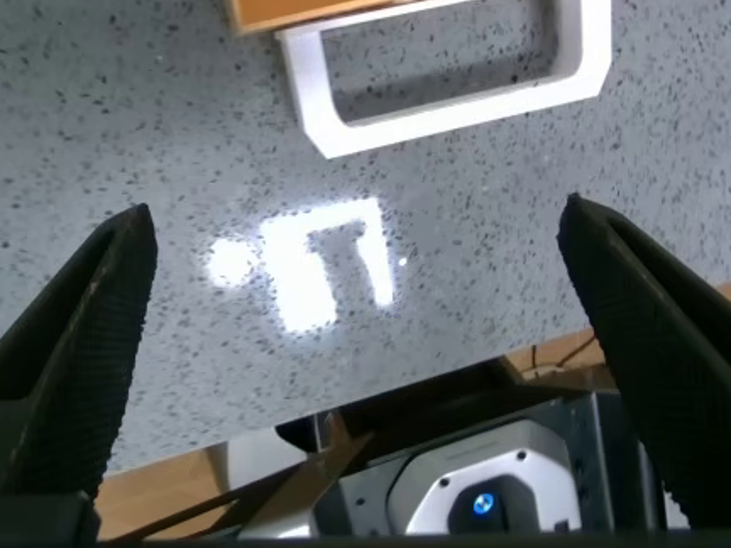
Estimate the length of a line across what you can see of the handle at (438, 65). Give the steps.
Physical size ≈ 14.6 cm
Edge pixels: (294, 96), (610, 28)
Size in pixels = √((610 − 294)² + (96 − 28)²) = 323 px
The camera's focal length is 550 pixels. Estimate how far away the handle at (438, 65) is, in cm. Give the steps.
Distance = focal length × physical size ÷ size in pixels = 550 × 14.6 ÷ 323 = 24.9 cm
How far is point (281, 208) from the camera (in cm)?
27.6
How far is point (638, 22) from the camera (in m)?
0.284
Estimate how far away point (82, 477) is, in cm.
8.0
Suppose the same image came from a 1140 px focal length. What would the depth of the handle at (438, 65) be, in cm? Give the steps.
Distance = focal length × physical size ÷ size in pixels = 1140 × 14.6 ÷ 323 = 51.5 cm
